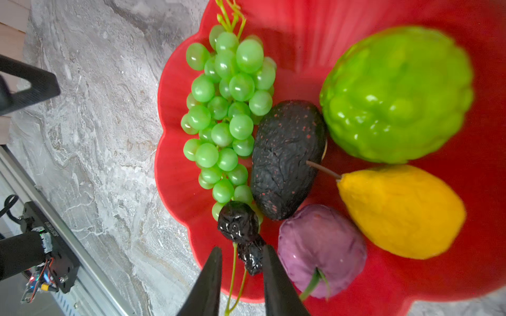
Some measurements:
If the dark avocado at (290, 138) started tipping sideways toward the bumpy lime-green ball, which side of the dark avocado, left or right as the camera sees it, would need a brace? Right
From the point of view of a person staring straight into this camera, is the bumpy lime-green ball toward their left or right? Left
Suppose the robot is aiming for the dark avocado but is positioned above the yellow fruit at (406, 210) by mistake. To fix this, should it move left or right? Left
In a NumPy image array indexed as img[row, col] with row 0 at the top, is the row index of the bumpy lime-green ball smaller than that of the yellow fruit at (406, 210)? Yes
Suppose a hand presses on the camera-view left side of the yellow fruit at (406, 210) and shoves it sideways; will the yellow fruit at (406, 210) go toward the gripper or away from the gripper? Away from the gripper
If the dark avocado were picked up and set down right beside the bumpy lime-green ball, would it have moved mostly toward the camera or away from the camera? Toward the camera
